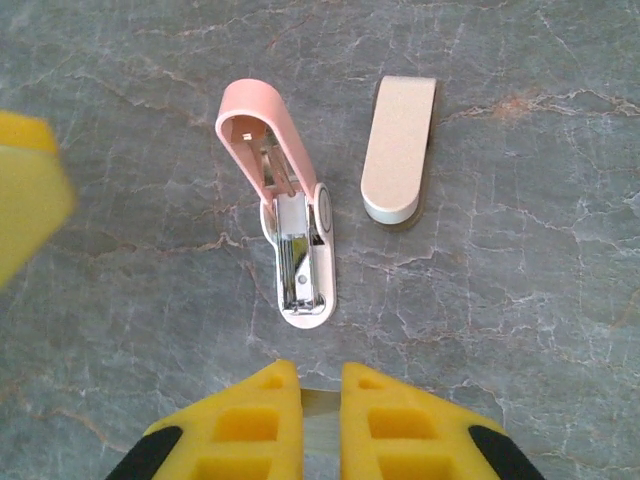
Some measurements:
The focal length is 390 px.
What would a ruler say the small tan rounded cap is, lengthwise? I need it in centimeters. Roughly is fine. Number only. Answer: 6
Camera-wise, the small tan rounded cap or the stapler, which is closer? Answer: small tan rounded cap
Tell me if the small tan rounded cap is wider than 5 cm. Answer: no
